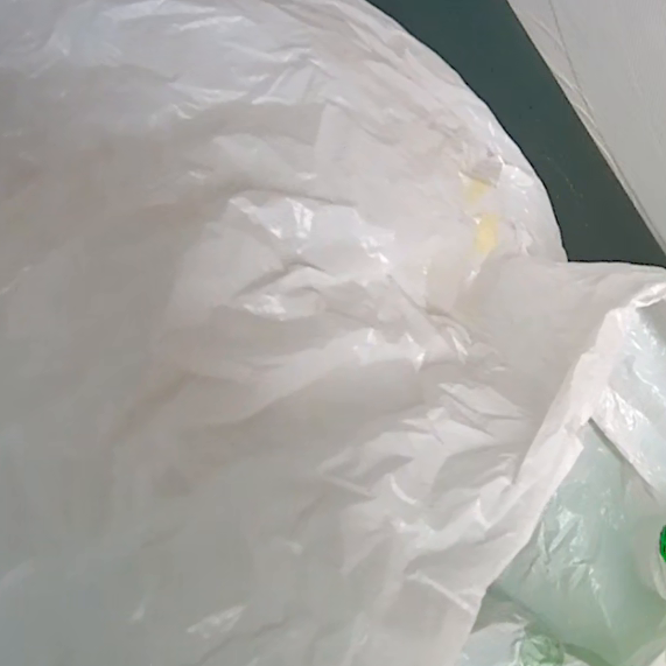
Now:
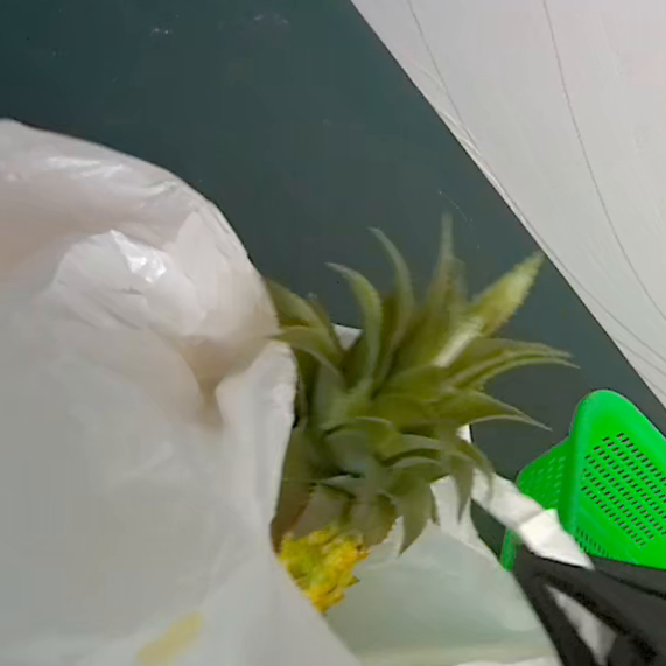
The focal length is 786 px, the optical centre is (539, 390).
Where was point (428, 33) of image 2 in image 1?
out of view
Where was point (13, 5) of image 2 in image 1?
out of view
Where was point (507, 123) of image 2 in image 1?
[630, 89]
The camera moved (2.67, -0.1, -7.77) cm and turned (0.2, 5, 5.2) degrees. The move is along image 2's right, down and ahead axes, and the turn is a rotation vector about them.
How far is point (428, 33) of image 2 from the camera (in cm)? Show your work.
Match in image 1: out of view, so can't triangulate
Estimated depth ≈ 67.1 cm
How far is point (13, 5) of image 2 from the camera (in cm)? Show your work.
Match in image 1: out of view, so can't triangulate
Estimated depth ≈ 42.5 cm
